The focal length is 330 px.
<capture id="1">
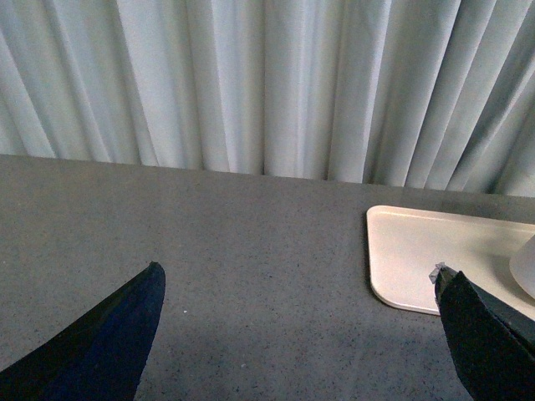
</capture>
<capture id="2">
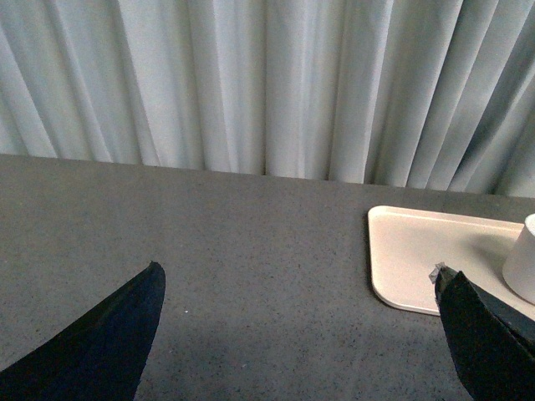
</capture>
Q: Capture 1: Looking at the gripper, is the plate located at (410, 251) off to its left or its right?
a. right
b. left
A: a
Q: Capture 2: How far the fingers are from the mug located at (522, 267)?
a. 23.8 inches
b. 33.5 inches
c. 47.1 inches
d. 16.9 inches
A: d
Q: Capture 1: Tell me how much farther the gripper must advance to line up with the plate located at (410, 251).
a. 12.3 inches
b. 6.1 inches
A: a
